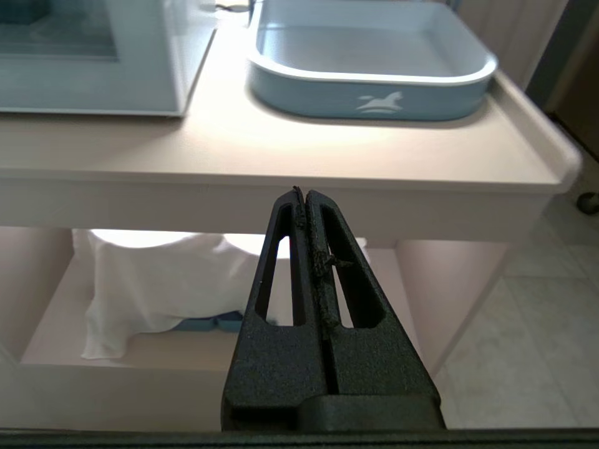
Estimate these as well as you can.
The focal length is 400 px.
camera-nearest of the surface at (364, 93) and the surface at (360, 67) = the surface at (364, 93)
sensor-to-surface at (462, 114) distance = 0.556m
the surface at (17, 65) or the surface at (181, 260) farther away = the surface at (181, 260)
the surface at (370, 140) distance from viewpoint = 0.508m
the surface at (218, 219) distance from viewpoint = 0.487m
